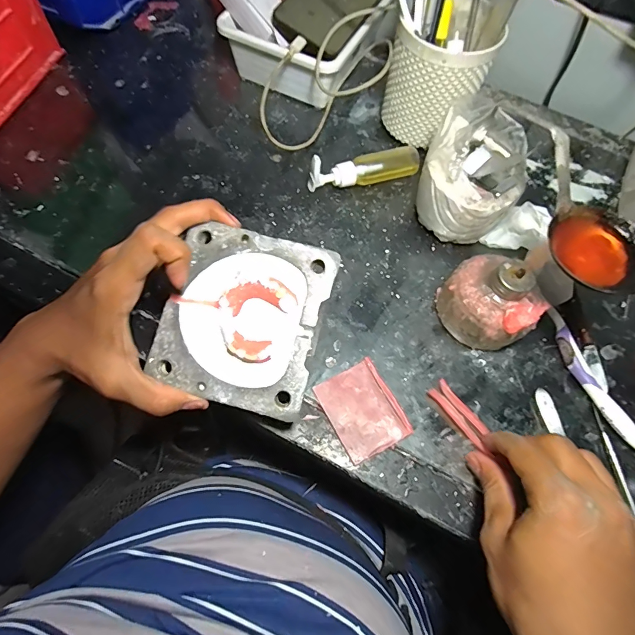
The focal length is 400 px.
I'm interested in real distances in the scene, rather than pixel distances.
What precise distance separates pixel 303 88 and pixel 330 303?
0.255 m

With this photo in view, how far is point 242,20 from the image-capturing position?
41.1 centimetres

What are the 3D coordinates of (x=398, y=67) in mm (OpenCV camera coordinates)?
(77, -237, 379)

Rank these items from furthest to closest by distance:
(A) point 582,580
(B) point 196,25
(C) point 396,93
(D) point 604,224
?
(B) point 196,25 → (C) point 396,93 → (D) point 604,224 → (A) point 582,580

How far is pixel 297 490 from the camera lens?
382 millimetres

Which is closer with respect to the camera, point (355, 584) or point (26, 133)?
point (355, 584)

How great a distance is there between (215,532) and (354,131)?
16.36 inches

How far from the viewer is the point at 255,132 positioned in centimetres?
43.4

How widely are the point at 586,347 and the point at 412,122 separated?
0.896 feet

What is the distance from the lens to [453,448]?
1.021 feet

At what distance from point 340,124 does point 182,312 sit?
0.291 meters

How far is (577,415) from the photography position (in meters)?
0.328

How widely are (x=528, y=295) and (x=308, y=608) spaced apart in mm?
278

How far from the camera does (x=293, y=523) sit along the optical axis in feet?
1.049

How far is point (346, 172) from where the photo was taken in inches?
15.57

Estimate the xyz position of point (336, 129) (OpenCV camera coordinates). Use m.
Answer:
(0.021, -0.209, 0.444)

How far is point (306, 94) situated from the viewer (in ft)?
1.459

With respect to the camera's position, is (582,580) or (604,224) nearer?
(582,580)

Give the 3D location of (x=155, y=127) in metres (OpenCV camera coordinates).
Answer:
(-0.172, -0.202, 0.424)

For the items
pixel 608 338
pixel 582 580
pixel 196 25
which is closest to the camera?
pixel 582 580

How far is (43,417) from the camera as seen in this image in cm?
32.7

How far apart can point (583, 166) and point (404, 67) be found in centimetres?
23.5

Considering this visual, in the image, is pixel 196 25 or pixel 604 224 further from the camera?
pixel 196 25
